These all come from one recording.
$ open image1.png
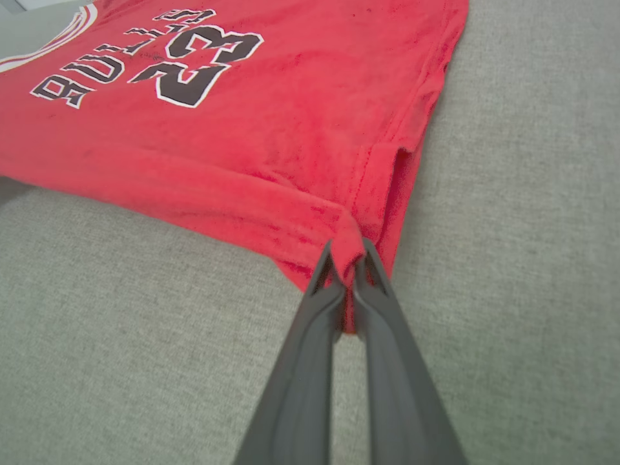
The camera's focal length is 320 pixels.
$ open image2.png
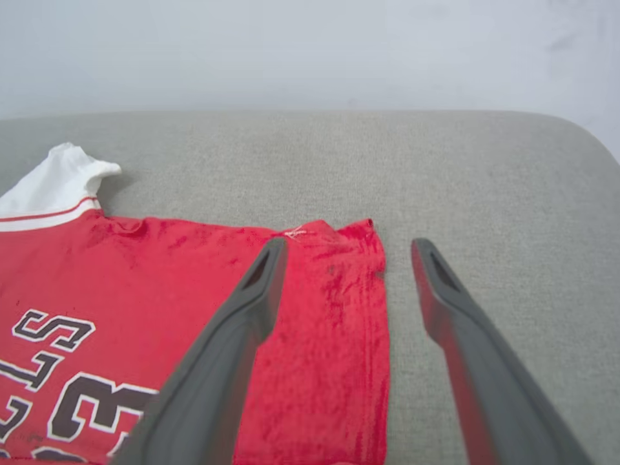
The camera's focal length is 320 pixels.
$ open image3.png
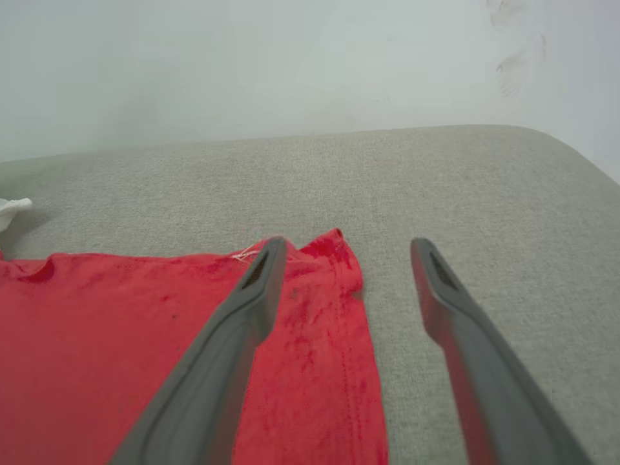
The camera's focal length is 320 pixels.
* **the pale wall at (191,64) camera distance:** 20.4 inches
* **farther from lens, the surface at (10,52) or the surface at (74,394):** the surface at (10,52)
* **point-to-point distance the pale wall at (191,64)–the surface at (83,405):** 19.9 inches
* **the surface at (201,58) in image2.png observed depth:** 22.8 inches
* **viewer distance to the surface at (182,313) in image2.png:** 9.9 inches
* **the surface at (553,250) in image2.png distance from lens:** 9.7 inches
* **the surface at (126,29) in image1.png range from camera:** 12.3 inches
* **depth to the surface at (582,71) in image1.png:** 6.5 inches
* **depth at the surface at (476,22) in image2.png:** 18.2 inches
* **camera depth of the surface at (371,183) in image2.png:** 12.5 inches
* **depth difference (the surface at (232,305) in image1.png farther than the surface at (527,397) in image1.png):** 1.9 inches
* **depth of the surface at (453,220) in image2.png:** 10.8 inches
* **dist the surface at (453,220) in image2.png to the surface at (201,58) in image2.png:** 21.2 inches
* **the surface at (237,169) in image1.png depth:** 7.1 inches
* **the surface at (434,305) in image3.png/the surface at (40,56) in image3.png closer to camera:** the surface at (434,305) in image3.png
